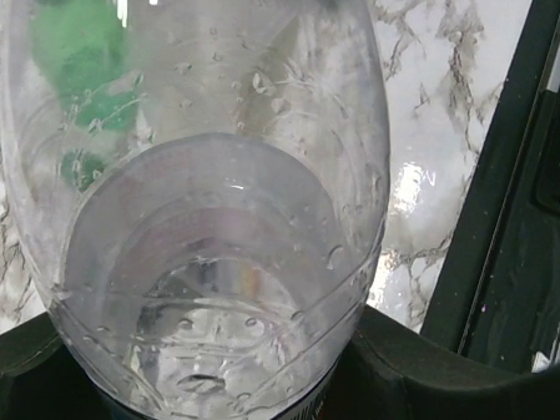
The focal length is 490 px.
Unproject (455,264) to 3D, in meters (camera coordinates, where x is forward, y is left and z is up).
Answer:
(0.388, -0.135, -0.043)

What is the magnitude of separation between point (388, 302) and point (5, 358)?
32.4 cm

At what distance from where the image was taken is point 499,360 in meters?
0.370

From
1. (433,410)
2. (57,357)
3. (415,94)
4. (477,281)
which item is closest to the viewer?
(433,410)

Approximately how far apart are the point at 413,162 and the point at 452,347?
146 millimetres

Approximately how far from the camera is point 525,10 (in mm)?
466

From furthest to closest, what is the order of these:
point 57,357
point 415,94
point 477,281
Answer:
point 415,94 → point 477,281 → point 57,357

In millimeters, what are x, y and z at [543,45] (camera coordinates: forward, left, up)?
(458, -237, 149)

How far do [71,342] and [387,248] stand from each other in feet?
1.042

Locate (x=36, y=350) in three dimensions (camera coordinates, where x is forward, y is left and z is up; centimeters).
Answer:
(8.0, 4.2, -2.4)

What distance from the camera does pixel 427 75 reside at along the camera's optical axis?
433 millimetres

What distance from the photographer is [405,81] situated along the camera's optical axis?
428 mm

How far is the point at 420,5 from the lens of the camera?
45.4 cm

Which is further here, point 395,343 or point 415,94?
point 415,94

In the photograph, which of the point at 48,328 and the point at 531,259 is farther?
the point at 531,259

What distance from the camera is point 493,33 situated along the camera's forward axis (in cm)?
45.4

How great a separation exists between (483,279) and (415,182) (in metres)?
0.091

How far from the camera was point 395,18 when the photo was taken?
0.446 metres

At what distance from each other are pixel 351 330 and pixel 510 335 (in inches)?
12.98

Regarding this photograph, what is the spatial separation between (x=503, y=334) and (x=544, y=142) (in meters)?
0.168

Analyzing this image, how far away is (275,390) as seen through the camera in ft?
0.205

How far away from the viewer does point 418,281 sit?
378mm
